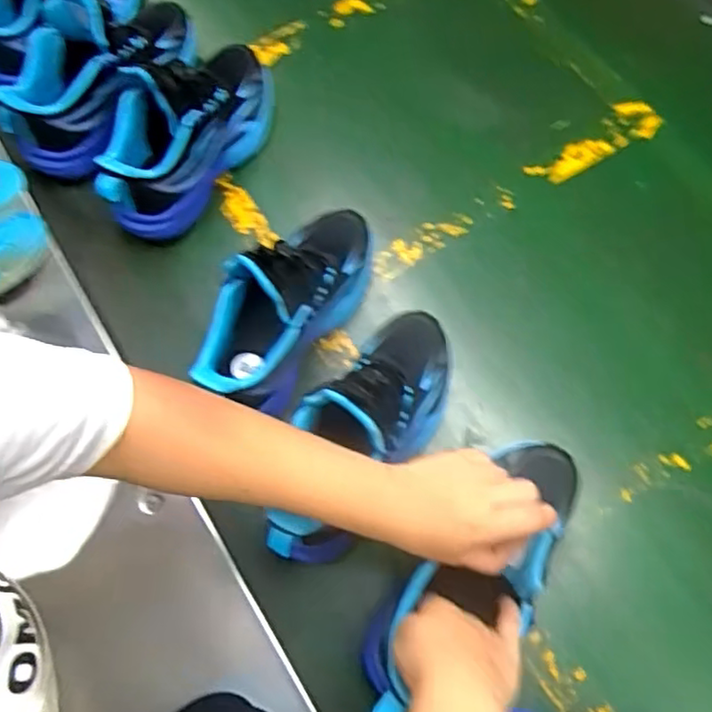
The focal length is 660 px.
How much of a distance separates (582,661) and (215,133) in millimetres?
569

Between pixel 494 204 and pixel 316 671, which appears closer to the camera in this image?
pixel 316 671

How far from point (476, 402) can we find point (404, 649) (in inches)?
10.56

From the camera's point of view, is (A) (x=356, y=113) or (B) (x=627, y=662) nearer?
(B) (x=627, y=662)

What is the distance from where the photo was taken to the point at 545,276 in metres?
0.642

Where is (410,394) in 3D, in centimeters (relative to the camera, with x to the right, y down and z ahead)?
(4.4, 3.1, 53.5)

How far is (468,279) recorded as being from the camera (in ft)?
2.126

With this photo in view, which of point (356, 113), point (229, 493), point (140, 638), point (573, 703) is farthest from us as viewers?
point (356, 113)

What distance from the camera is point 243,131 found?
0.662m

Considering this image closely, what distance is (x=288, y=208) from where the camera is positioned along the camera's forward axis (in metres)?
0.685

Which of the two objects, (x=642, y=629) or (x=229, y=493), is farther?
(x=642, y=629)

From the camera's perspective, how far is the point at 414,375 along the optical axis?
553 millimetres

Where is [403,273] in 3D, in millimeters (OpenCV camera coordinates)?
(47, -82, 653)

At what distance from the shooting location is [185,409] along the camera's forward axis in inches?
15.11

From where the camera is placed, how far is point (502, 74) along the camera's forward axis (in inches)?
29.01

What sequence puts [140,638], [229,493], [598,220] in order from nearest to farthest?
[229,493] → [140,638] → [598,220]

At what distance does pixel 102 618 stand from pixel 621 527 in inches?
18.74

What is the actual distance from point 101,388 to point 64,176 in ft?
1.370

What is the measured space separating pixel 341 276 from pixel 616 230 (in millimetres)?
285

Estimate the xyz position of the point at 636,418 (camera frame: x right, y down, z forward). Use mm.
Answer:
(254, 56, 593)

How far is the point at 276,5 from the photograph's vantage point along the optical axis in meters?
0.834

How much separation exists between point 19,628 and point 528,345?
477mm

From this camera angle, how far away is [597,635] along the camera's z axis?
1.770 feet
